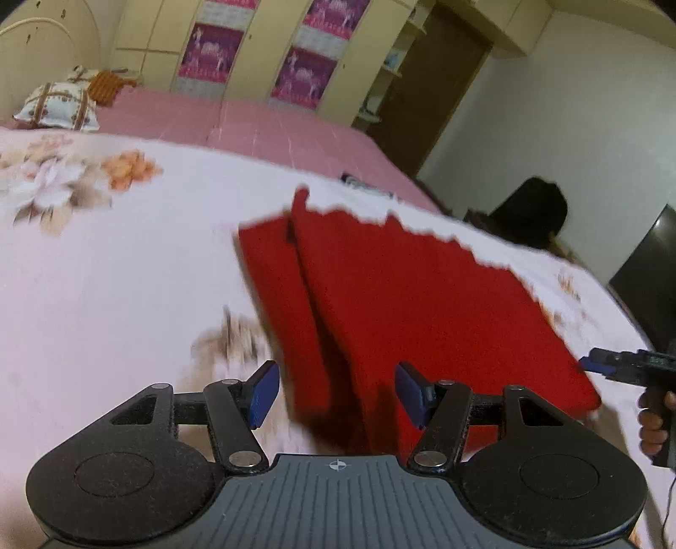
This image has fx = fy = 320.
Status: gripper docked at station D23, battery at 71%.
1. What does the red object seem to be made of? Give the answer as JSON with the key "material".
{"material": "fabric"}
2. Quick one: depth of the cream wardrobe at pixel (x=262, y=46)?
Roughly 171 cm from the viewpoint.
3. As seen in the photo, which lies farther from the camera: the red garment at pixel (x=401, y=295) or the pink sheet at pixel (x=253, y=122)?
The pink sheet is deeper.
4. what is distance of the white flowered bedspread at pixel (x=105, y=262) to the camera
It's about 17 cm away.
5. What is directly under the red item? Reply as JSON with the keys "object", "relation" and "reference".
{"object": "white floral cloth", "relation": "under", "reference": "red item"}
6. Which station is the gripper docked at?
The gripper is docked at station D23.
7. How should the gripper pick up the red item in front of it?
Pinch a folded edge and lift gently.
